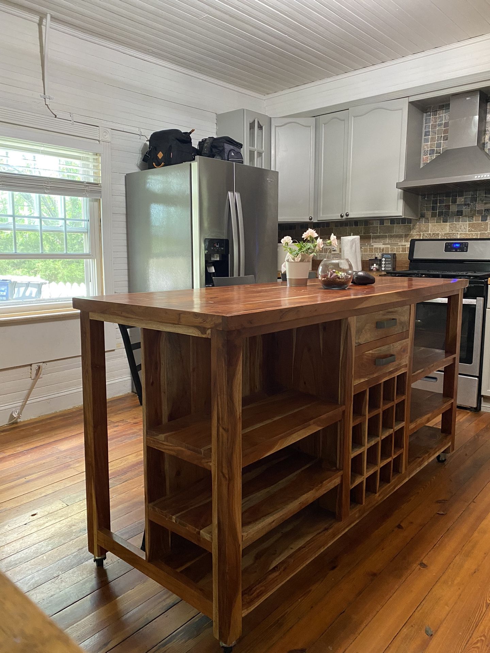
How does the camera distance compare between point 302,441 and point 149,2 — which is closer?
point 302,441

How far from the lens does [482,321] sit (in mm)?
3471

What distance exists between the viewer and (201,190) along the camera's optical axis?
3.47 meters

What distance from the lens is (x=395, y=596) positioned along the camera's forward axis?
5.40 ft

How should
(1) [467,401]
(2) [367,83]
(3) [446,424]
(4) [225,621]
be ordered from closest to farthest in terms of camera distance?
(4) [225,621] < (3) [446,424] < (1) [467,401] < (2) [367,83]

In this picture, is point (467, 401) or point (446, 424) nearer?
point (446, 424)

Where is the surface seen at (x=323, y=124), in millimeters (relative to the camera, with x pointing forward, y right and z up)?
(4574, 745, 1907)

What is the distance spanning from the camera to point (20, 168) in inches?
129

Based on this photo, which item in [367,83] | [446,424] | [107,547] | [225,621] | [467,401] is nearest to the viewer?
[225,621]

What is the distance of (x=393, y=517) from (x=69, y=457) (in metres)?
1.79

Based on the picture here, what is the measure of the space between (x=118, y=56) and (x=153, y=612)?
3.80 meters

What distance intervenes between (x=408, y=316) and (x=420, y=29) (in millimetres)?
2599

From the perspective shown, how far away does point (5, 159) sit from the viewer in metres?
3.22

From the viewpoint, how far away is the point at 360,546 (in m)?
1.94

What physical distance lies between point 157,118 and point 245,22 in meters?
1.08

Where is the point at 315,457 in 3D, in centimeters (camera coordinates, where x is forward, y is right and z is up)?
(191, 28, -52)

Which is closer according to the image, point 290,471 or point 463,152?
point 290,471

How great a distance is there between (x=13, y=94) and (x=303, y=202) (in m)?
2.62

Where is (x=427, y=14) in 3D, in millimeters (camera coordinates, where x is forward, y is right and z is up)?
(3311, 1248, 2138)

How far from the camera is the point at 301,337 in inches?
74.5

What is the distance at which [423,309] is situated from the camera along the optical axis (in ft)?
12.2

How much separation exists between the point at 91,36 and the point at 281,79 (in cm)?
181

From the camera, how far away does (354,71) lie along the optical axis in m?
4.38
